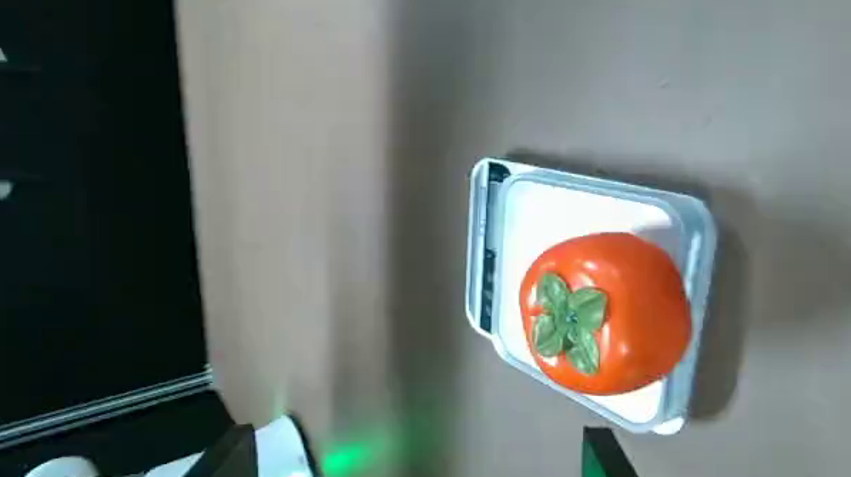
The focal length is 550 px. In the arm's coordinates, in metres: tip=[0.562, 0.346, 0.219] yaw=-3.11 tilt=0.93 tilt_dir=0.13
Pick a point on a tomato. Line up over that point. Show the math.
Tomato: pixel (602, 296)
Where the gripper would land: (776, 293)
Error right in the picture: about -0.032 m
Error up in the picture: about 0.010 m
Picture right, in the arm's axes = (cos(yaw), sin(yaw)) = (cos(-3.11), sin(-3.11)) = (-1.000, -0.032)
Picture up, in the arm's axes = (-sin(yaw), cos(yaw)) = (0.032, -1.000)
Move = error right * picture right + error up * picture up = -0.032 * (-1.000, -0.032) + 0.010 * (0.032, -1.000) = (0.032, -0.009) m
Target = tip + move = (0.562, 0.346) + (0.032, -0.009) = (0.594, 0.337) m
Length of the move = sqrt(0.032^2 + (-0.009)^2) = 0.033 m
Lined up before the move (within 0.02 m)? 0.033 >= 0.02, so no
